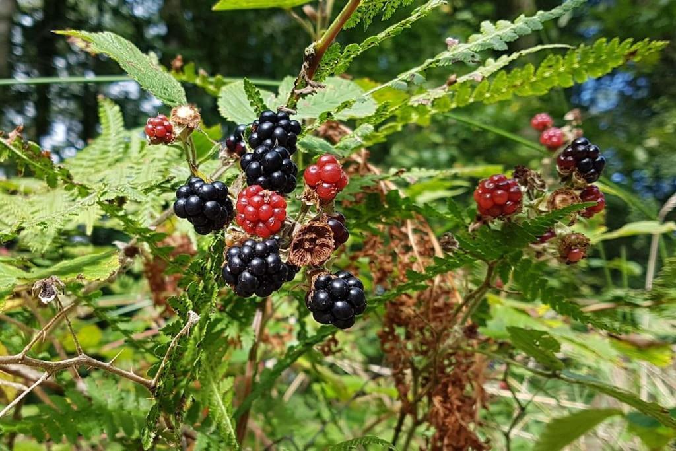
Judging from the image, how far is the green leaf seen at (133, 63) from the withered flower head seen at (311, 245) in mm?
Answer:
92 mm.
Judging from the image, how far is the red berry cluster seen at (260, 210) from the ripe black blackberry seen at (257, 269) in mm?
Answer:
19 mm.
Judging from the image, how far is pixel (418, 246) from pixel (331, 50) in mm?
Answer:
148 mm.
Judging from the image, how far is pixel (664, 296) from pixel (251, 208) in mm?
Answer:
156 mm.
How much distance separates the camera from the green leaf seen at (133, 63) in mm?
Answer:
235 mm.
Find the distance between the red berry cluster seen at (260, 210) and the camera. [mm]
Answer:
209 mm.
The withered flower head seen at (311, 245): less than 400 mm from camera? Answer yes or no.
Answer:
Yes.
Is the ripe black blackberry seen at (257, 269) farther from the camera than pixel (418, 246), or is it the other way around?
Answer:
Pixel (418, 246).
